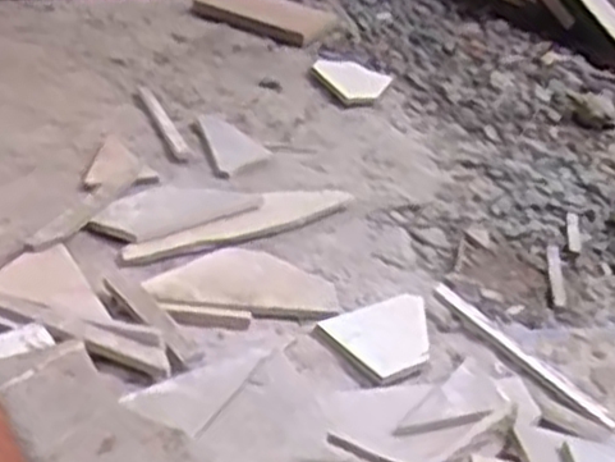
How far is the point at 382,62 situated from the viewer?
1.381 m

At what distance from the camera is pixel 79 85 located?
1212 millimetres

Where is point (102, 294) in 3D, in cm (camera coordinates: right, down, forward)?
(-16.9, 5.3, 79.4)

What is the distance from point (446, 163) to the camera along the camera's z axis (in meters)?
1.148

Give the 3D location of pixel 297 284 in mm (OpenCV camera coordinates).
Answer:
(-9, 48, 865)

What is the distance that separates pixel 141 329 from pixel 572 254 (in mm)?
503

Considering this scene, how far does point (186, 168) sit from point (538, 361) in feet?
1.435

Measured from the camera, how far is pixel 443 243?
3.259 feet

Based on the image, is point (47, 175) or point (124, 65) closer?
point (47, 175)

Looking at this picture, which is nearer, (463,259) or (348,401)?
(348,401)

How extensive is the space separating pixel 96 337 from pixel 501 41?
95.7 centimetres

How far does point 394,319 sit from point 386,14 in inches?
30.55

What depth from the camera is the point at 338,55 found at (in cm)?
135.0

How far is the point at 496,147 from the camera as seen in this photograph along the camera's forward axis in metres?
1.211

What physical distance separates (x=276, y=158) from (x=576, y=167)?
15.71 inches

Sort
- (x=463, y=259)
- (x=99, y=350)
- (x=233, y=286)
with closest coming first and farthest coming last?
(x=99, y=350) → (x=233, y=286) → (x=463, y=259)

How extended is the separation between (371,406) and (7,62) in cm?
76.9

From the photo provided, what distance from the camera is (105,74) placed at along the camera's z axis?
4.110 feet

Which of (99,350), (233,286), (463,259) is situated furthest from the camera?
(463,259)

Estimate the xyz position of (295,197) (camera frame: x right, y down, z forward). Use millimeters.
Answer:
(-12, -35, 998)

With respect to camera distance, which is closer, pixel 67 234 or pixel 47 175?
pixel 67 234

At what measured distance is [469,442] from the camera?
0.685 metres

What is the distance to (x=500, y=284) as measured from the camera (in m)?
0.961
